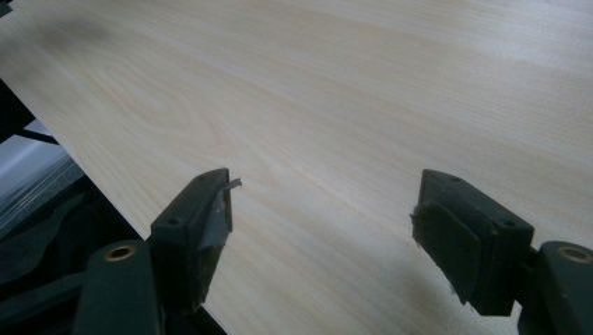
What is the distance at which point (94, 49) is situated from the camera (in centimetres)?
27.5

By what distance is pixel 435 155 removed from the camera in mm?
140

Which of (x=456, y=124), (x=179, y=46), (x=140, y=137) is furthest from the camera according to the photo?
(x=179, y=46)

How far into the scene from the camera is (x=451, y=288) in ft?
0.362

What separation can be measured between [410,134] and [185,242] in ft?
0.395

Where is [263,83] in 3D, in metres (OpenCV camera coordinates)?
(-0.021, -0.054, 0.196)

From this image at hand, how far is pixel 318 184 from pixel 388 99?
6.2 centimetres

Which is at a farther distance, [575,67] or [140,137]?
[140,137]

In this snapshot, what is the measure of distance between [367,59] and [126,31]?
0.750ft

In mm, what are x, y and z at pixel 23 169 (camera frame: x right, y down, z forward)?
(-318, 3, 352)

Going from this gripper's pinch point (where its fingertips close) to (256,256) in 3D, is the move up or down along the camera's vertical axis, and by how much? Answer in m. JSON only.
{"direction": "down", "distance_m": 0.033}

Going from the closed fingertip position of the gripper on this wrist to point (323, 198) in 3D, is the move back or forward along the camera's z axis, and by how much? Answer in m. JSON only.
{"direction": "forward", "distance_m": 0.030}

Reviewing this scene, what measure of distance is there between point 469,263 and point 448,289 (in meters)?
0.054

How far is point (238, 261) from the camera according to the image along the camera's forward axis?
135 millimetres

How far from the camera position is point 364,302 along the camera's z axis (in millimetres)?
115

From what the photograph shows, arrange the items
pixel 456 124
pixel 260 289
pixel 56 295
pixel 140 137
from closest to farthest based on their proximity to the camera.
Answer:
pixel 56 295 → pixel 260 289 → pixel 456 124 → pixel 140 137

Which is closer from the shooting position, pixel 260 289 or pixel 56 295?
pixel 56 295

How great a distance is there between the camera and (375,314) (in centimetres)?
11.2

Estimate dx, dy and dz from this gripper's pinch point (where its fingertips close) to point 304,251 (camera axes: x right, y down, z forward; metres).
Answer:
(-0.005, 0.030, 0.018)

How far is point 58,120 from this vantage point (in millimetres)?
229

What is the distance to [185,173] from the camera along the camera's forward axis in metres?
0.170

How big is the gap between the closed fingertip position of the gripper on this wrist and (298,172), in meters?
0.042

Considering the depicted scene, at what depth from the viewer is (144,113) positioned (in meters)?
0.208

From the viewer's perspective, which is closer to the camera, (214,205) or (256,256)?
(214,205)

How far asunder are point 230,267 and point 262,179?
45mm

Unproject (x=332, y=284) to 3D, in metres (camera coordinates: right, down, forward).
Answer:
(0.014, 0.047, 0.121)

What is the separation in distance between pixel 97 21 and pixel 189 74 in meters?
0.169
